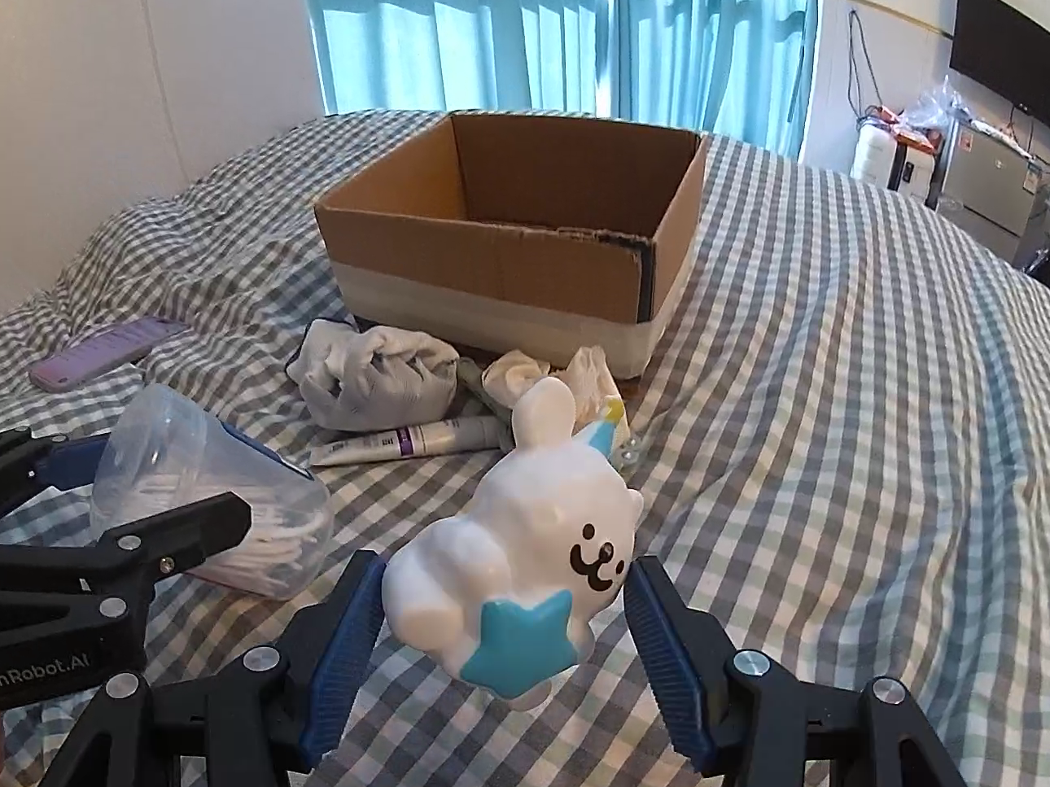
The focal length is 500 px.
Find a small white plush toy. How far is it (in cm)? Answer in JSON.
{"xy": [496, 589], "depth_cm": 9.6}
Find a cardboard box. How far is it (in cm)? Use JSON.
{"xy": [545, 237], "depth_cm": 23.2}
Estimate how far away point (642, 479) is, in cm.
25.2
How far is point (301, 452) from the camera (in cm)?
28.3
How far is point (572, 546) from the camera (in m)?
0.101
